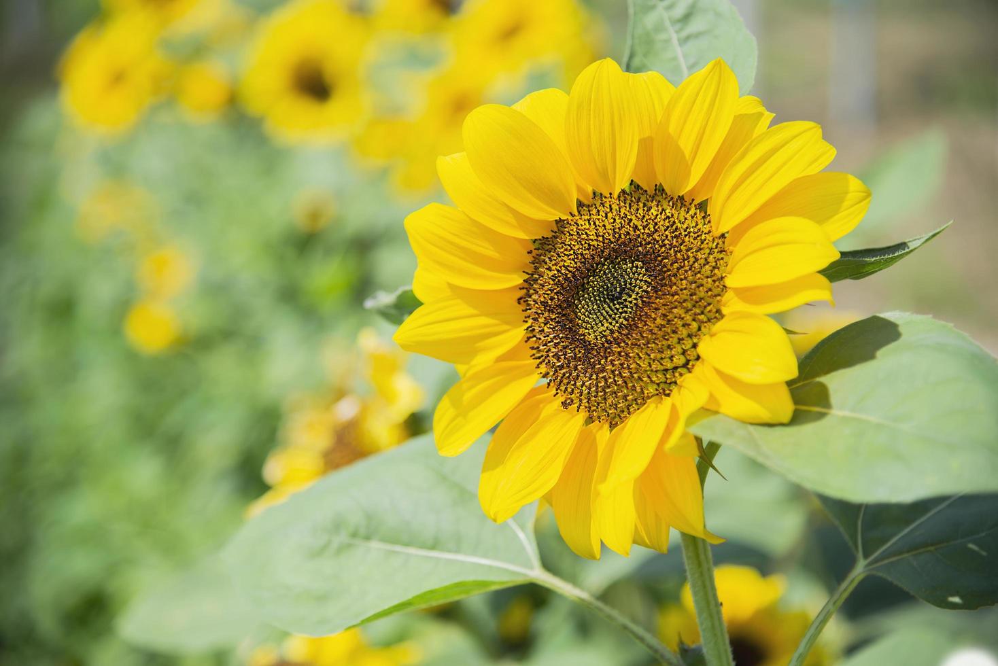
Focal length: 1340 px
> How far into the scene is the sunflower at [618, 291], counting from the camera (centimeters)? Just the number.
36.1
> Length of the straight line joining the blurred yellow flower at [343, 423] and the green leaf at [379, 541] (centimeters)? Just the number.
18.1
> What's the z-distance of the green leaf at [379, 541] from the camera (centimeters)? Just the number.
38.5
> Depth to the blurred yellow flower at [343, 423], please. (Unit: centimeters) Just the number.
56.2
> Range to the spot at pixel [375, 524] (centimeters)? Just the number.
38.8
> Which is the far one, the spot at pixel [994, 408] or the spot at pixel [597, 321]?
spot at pixel [597, 321]
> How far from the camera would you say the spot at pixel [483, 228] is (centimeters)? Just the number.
35.5
